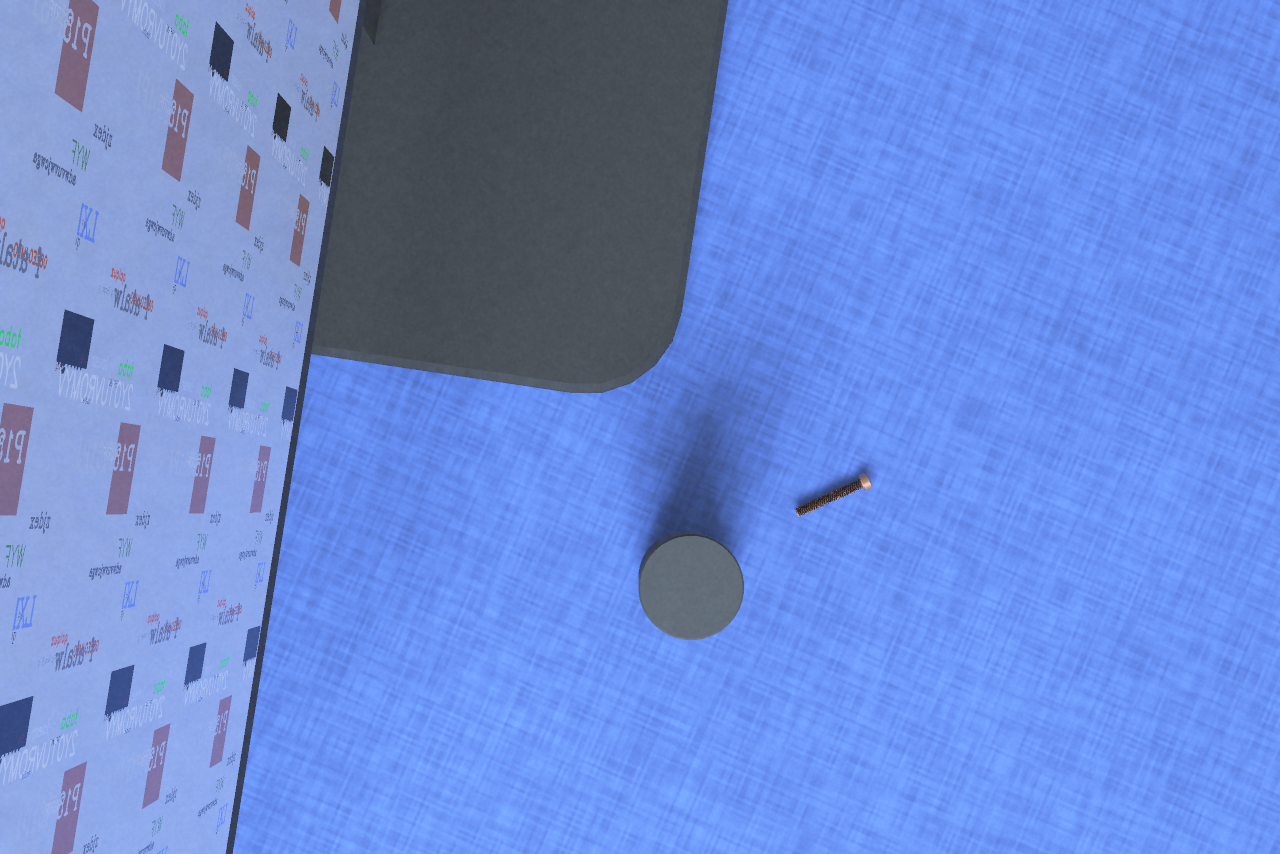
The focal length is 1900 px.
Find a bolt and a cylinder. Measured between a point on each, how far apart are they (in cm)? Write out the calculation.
Bolt: at (835, 495), depth ≈ 50.4 cm
Cylinder: at (690, 585), depth ≈ 44.4 cm
Gap across the image ≈ 4.4 cm
Depth gap = 50.4 - 44.4 = 6.0 cm
Straight-line distance = √(gap across the image² + depth gap²) = √(4.4² + 6.0²) = 7.4 cm
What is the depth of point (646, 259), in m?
0.500
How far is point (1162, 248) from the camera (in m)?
0.510
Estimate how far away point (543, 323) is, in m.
0.499
